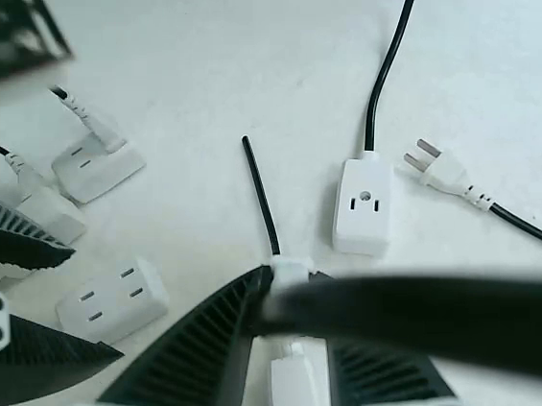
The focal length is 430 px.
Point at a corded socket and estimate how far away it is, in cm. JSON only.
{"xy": [87, 171], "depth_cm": 24.3}
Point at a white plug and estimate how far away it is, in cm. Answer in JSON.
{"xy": [118, 301], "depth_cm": 21.8}
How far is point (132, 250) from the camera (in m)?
0.242
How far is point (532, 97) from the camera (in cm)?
25.3
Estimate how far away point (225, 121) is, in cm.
27.3
